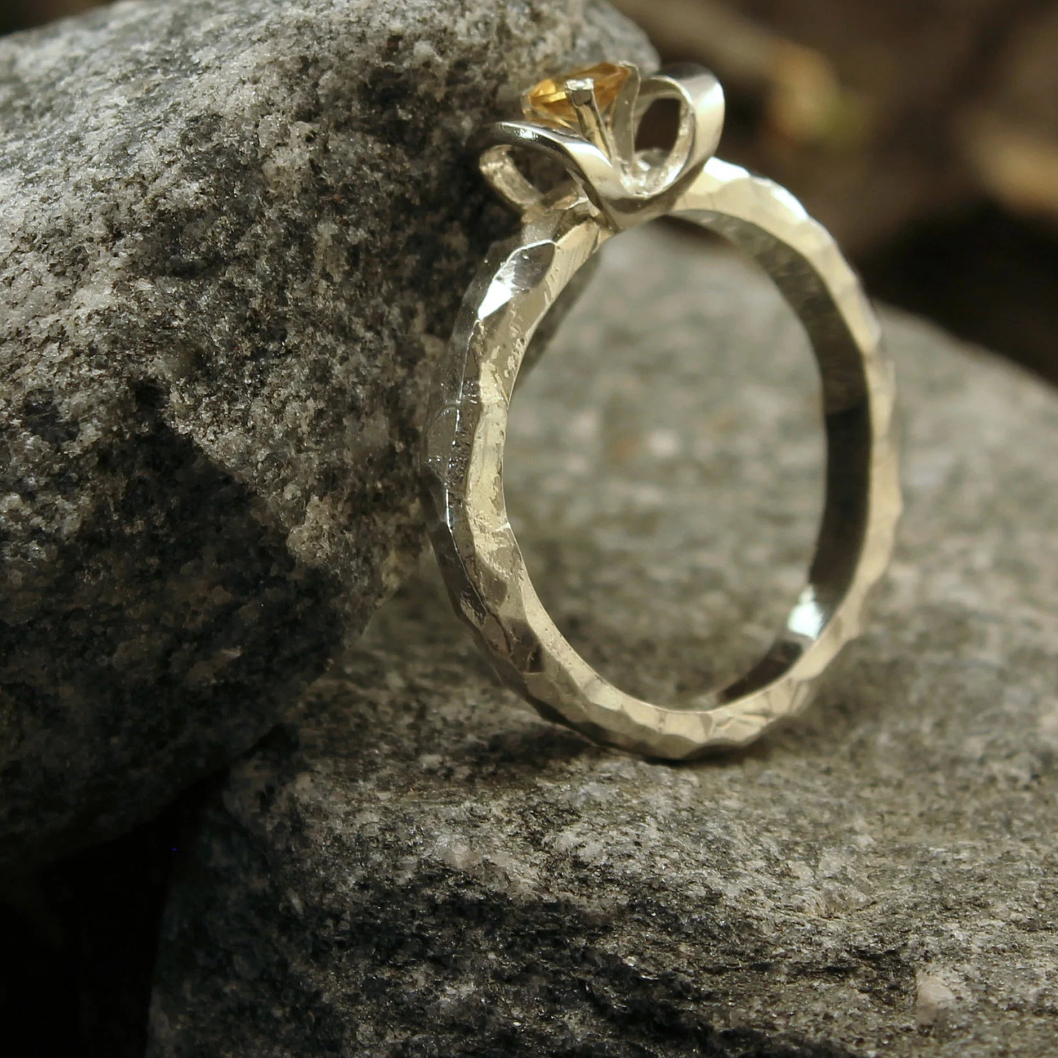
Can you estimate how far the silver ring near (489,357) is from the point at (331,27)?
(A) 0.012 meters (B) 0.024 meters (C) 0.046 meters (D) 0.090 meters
(A)
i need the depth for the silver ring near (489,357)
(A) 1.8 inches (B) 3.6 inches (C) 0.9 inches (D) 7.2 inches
(B)
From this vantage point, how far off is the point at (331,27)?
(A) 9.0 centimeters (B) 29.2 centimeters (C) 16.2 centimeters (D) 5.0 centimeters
(A)
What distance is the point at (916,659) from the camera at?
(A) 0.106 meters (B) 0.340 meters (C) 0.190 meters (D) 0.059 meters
(A)
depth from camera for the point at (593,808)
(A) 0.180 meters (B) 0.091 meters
(B)
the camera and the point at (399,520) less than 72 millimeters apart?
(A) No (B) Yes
(A)
